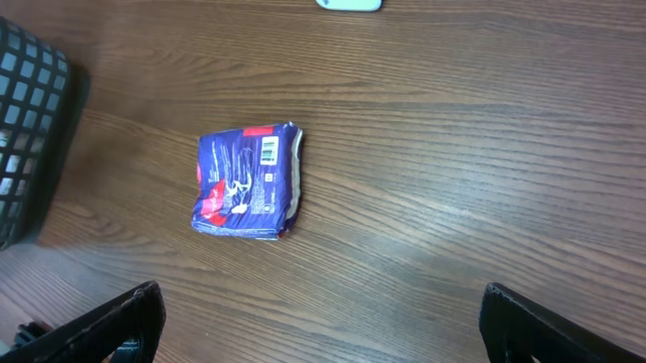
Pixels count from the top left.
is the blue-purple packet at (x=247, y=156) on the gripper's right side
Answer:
No
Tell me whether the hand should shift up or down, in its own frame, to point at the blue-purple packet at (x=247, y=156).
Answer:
Down
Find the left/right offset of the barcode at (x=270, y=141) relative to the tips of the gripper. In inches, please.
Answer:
Left: 2.3 inches
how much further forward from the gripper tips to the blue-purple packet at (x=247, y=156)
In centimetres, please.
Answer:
Around 27.3 centimetres
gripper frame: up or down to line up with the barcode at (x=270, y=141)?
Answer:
Down
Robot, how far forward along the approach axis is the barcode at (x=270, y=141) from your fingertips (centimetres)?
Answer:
Around 27.6 centimetres
